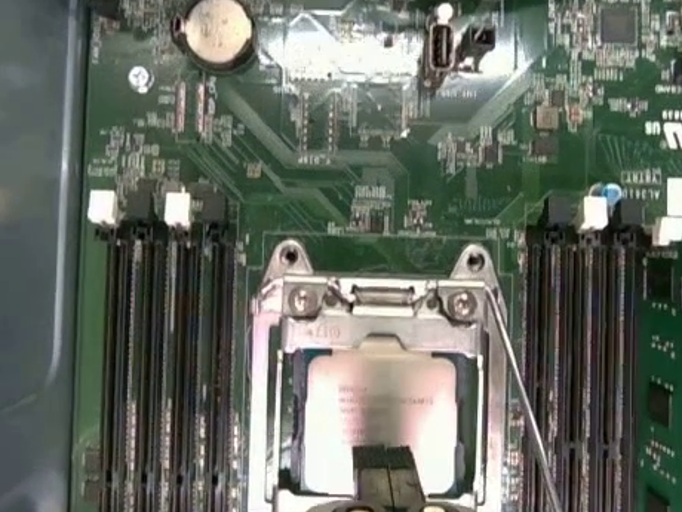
> how far is the point at (386, 36) from the point at (426, 348) in real life
Reply in plain English.
I get 0.094 meters.
> Estimate how far the point at (346, 263) lies from the cpu at (375, 413) in the physical scene. Reply in plain English.
Best guess: 0.044 meters.
> Please determine how far apart the point at (587, 471) and the point at (395, 0) are. Reply in plain English.
Roughly 0.153 meters in a straight line.
> In this picture, how far from the camera is the point at (386, 36)? Reply in plain English.
0.177 meters, roughly.
